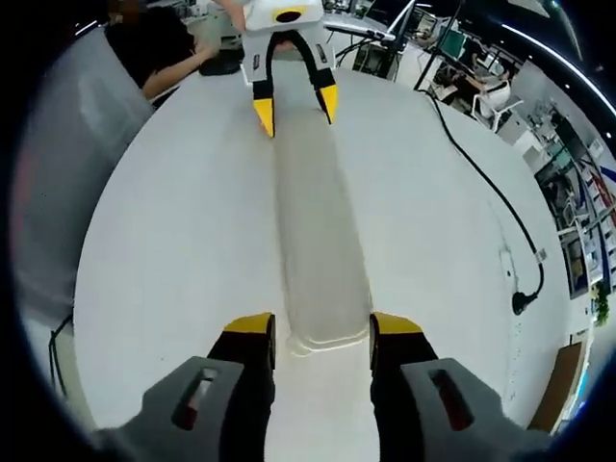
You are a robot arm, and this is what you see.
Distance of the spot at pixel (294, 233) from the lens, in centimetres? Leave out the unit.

14.0

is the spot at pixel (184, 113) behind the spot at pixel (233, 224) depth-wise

yes

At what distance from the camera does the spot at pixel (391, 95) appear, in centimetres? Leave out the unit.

35.2

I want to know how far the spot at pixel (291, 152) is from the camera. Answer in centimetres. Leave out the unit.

18.4

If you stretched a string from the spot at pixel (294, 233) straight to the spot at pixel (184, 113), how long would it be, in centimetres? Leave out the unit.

28.4

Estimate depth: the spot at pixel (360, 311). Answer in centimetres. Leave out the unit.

11.5

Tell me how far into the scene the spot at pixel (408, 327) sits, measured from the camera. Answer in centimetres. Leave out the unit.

8.1

